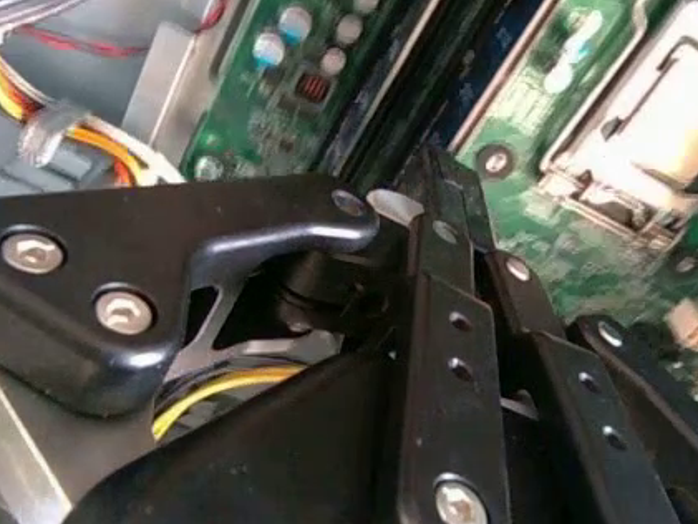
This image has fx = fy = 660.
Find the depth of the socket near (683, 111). around 17.8cm
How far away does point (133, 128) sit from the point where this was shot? around 19.8cm
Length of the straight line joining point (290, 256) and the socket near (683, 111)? around 13.2cm
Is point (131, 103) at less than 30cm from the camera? yes
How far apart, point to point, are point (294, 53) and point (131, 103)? around 5.3cm
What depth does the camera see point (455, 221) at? around 13.1cm
